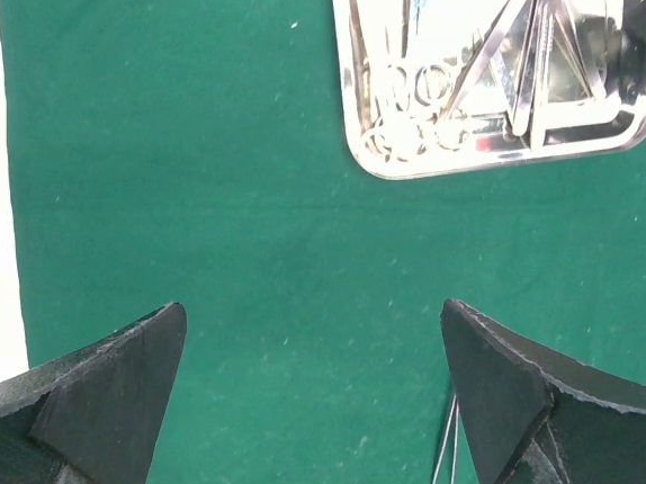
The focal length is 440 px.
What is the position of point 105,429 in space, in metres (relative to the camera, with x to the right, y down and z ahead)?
(-0.047, 0.041, 0.097)

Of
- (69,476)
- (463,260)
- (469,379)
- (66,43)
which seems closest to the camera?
(69,476)

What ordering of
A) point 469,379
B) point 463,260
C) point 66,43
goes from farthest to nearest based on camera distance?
point 463,260 > point 66,43 > point 469,379

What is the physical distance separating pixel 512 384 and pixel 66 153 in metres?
0.278

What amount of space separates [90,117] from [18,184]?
59mm

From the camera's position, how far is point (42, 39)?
25.6 centimetres

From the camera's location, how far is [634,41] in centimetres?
31.7

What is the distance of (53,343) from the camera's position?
29.0cm

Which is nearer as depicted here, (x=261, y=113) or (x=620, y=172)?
(x=261, y=113)

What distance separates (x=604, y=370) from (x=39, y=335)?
0.439m

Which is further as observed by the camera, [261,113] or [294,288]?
[294,288]

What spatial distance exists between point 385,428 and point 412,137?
0.223 m

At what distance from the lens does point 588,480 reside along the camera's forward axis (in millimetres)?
65

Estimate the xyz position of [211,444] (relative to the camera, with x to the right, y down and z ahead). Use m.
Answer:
(-0.081, 0.147, 0.322)

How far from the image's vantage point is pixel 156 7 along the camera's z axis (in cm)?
26.3

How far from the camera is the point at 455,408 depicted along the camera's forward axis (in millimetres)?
352

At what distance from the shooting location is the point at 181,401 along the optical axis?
1.024ft

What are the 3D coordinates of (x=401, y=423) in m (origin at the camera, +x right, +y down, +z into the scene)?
(0.062, 0.144, 0.346)

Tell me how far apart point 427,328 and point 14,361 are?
28.3 cm

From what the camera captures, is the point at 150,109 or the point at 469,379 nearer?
the point at 469,379

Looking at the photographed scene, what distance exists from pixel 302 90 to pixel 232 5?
0.217ft

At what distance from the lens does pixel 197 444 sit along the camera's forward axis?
320 mm

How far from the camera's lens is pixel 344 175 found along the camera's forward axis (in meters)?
0.301
